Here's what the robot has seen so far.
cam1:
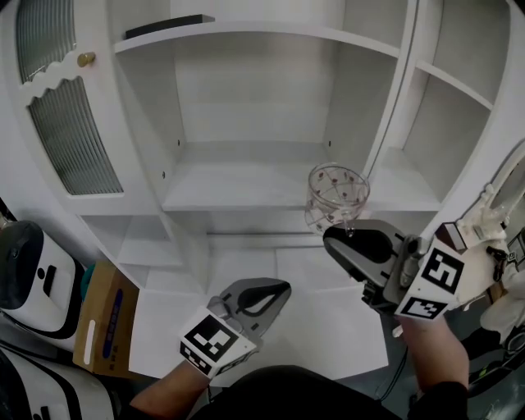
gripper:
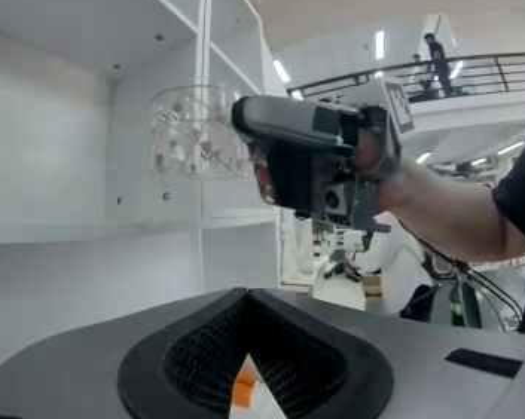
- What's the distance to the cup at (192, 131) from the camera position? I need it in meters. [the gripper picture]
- 0.155m
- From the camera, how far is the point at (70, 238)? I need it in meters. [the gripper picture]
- 0.144m
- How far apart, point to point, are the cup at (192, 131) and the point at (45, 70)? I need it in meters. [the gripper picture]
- 0.384m
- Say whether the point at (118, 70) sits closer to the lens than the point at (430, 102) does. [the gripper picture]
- yes
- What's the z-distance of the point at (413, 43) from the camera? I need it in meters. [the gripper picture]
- 3.440m
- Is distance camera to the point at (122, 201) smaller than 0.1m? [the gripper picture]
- no
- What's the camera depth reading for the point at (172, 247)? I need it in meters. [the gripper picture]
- 0.563m
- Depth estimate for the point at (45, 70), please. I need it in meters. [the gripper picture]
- 0.245m
